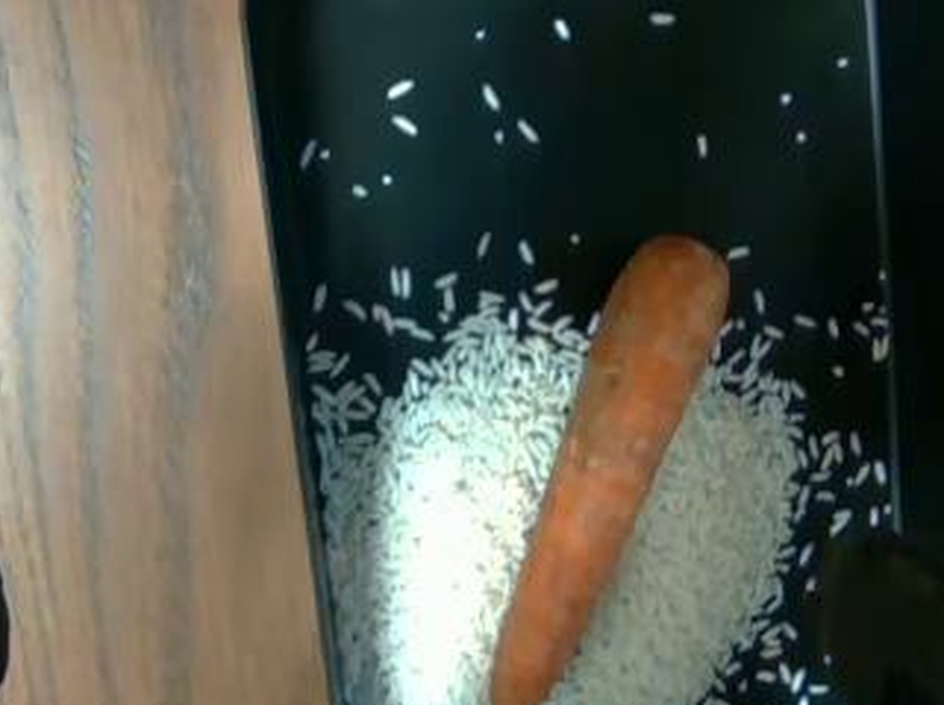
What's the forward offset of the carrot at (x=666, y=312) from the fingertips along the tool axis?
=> 12.3 cm
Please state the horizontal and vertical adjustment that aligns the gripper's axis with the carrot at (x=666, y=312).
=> 6.1 cm to the right, then 4.0 cm down
